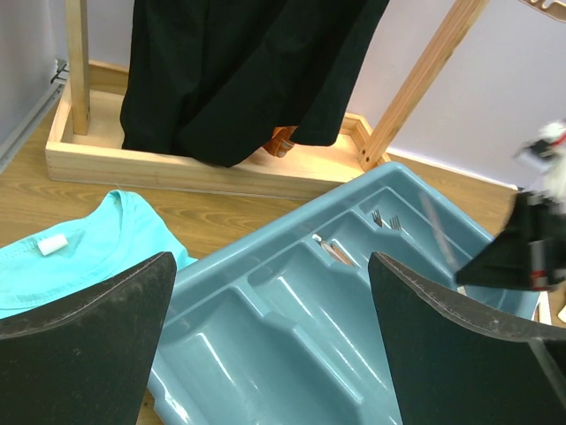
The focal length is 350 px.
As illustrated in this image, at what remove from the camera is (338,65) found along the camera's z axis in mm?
351

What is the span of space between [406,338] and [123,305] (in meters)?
0.087

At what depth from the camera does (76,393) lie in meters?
0.080

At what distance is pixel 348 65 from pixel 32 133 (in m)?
0.446

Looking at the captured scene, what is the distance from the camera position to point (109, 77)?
57.9cm

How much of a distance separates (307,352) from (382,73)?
0.601m

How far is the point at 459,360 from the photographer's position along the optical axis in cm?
7.5

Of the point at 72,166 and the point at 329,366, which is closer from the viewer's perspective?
the point at 329,366

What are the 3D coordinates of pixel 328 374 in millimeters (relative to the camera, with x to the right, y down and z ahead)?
(40, 147, 322)

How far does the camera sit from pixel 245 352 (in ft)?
1.183

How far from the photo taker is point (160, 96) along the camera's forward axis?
0.430 metres

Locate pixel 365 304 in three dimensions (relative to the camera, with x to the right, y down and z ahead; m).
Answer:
(0.096, 0.105, 0.415)

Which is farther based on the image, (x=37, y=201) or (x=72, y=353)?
(x=37, y=201)

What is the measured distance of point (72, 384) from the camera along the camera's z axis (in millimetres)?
79

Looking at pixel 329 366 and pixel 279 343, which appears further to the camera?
pixel 279 343

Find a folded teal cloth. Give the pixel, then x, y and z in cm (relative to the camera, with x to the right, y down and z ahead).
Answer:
[71,257], at (-23.1, 4.4, 37.0)

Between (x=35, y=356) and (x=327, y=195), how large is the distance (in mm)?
428

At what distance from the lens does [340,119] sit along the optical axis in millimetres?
410
